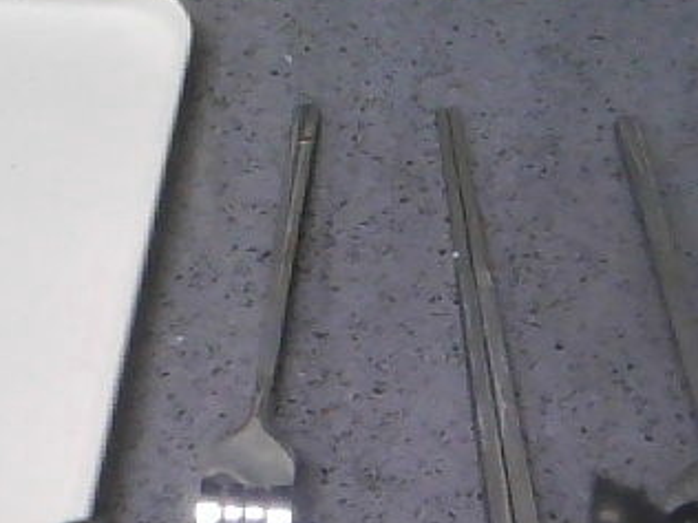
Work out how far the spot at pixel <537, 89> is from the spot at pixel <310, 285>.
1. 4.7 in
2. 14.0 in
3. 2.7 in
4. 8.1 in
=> 1
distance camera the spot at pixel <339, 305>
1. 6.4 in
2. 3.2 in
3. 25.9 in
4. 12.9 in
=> 4
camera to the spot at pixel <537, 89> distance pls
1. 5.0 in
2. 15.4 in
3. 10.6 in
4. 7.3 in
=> 2
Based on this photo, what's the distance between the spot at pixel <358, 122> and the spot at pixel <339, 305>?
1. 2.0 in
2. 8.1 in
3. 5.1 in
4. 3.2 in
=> 4
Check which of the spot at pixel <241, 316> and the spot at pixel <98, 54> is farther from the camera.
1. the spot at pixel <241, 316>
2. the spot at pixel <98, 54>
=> 2
